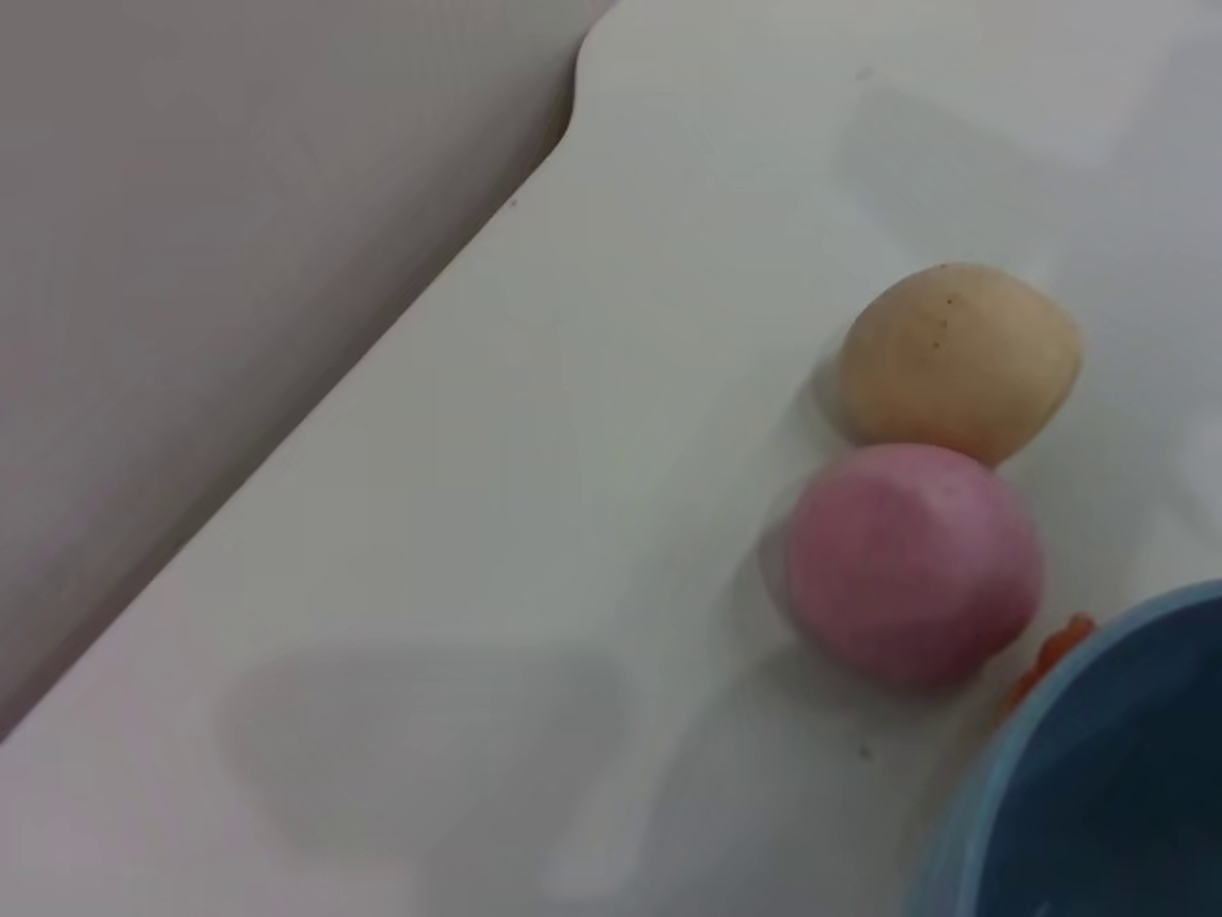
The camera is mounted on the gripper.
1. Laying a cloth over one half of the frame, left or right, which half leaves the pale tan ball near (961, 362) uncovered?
Left
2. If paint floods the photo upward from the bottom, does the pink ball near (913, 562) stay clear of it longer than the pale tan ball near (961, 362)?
No
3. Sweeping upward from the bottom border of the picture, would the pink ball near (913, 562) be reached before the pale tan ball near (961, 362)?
Yes
